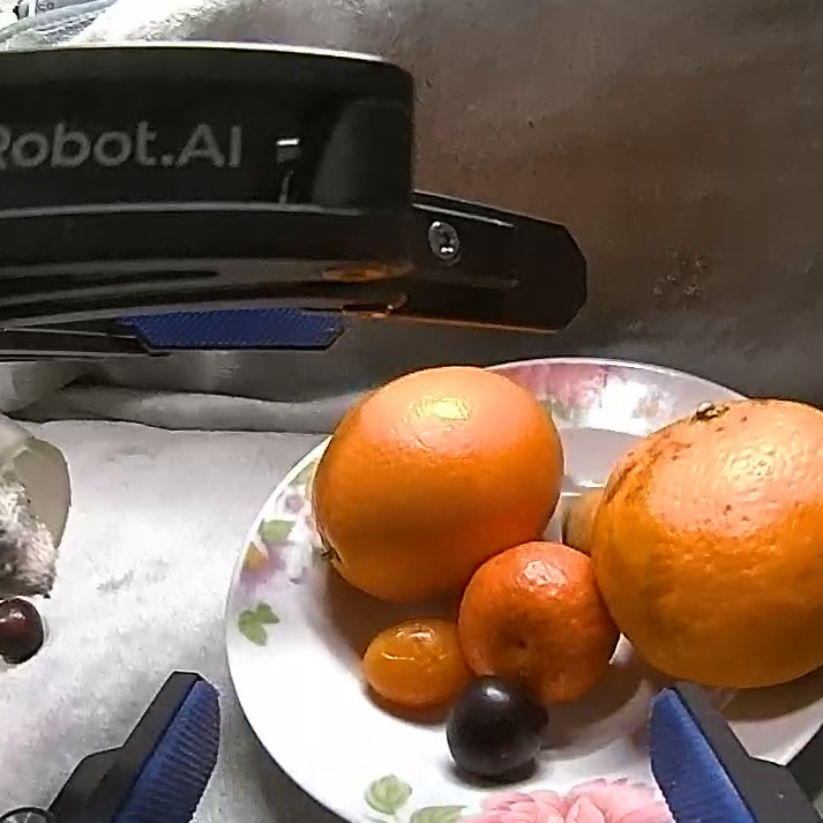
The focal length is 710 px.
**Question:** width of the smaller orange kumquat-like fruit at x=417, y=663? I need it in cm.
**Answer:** roughly 2.6 cm

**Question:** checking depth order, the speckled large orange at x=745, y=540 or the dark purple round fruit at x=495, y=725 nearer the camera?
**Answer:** The speckled large orange is closer.

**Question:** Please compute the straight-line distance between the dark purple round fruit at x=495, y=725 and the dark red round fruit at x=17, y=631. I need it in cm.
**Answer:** ~18.8 cm

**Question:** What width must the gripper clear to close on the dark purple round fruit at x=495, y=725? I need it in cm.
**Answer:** I'd estimate 2.2 cm.

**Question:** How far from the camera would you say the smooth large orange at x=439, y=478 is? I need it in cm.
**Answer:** It's 17.9 cm away.

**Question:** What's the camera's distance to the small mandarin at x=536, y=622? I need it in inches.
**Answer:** That's 6.4 in.

